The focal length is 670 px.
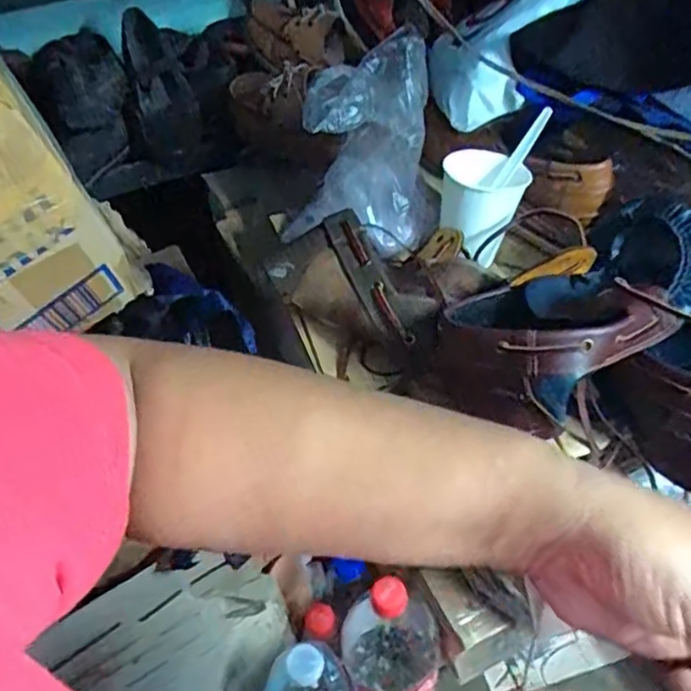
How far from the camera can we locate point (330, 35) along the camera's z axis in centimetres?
78.5

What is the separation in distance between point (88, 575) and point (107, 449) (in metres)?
0.04

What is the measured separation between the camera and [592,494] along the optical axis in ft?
0.84

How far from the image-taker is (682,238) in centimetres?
46.7

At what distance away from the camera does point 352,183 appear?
1.963 feet

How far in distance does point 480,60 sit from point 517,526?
1.596 ft

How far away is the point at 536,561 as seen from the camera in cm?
27.1

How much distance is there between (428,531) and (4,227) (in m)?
0.30

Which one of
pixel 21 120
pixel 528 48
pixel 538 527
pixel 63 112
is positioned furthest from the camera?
pixel 63 112

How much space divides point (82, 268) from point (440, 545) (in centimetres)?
30.9

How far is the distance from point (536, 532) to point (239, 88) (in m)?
0.69

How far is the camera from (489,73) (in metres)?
0.61

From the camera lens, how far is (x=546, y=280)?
50.0 centimetres

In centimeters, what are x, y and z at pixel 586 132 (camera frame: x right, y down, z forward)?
(22.5, -19.8, 62.2)

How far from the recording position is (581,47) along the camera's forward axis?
1.918 feet

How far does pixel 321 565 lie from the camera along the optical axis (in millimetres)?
745

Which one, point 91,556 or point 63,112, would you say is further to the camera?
point 63,112

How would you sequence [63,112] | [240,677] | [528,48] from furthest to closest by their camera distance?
[63,112]
[240,677]
[528,48]

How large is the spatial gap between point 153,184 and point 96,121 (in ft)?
0.36

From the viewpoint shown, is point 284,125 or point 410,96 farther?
point 284,125

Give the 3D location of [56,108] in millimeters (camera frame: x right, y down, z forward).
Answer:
(-324, -265, 747)

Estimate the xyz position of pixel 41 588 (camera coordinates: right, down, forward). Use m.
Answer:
(-0.096, 0.077, 0.210)

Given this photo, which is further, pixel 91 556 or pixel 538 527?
pixel 538 527
